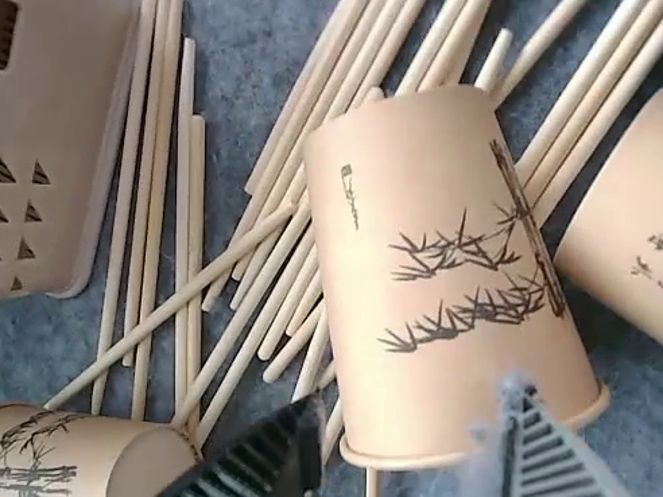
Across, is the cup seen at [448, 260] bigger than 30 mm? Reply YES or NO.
YES

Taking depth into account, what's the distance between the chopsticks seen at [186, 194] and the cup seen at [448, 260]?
133 mm

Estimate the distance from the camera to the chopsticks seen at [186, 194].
239 mm

